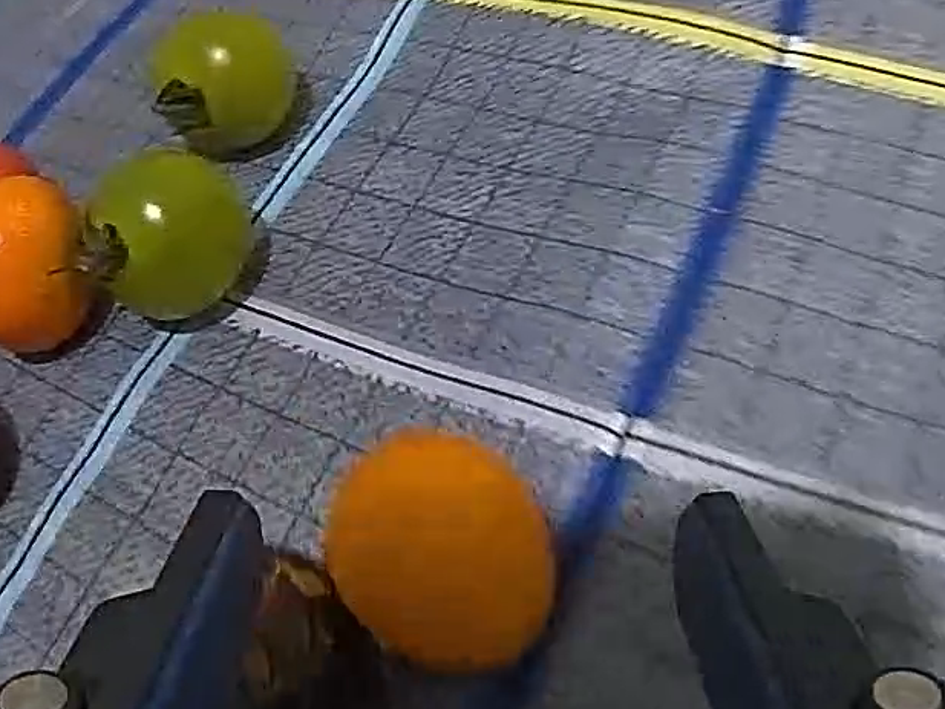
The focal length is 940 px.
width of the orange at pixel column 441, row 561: 3.2 centimeters
